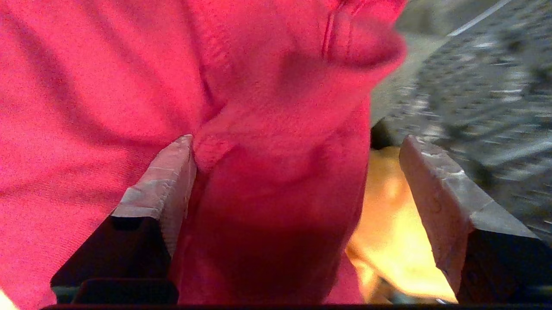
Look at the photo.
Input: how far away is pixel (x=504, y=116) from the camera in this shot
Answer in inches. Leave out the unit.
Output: 9.3
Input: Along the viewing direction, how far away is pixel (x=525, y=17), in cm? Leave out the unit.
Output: 25.8
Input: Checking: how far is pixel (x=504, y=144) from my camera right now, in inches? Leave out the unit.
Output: 9.0
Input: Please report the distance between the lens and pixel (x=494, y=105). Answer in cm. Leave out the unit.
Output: 24.5
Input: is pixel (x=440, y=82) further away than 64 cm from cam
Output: No.
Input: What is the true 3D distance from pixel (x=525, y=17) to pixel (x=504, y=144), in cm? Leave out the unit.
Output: 13.0
